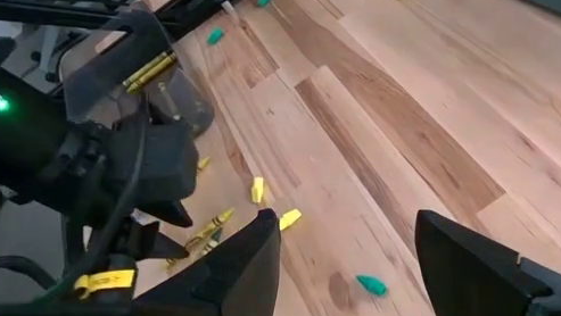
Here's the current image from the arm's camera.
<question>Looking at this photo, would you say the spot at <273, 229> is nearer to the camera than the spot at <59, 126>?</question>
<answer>Yes.</answer>
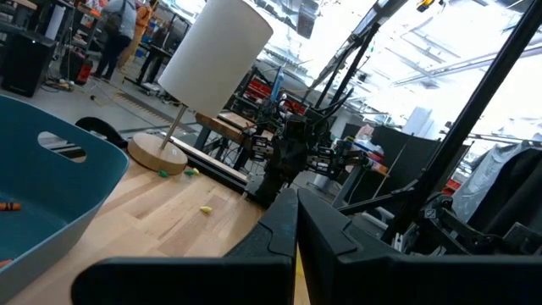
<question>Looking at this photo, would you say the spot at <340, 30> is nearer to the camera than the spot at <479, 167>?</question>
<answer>No.</answer>
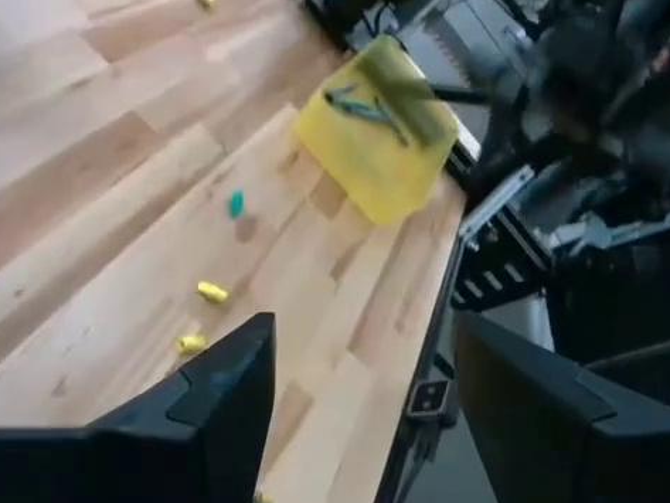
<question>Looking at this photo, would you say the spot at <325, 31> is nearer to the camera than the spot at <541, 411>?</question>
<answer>No.</answer>
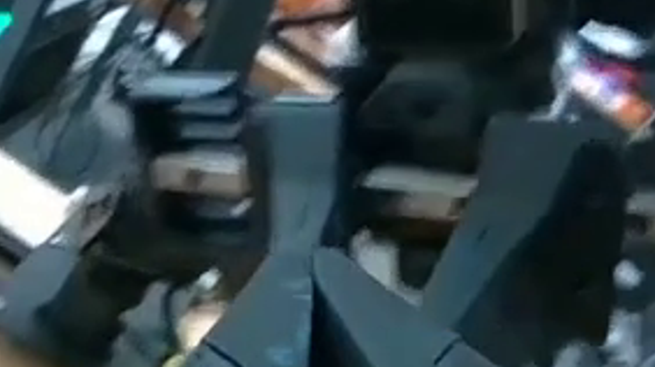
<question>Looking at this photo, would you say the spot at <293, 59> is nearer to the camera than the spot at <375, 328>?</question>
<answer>No.</answer>
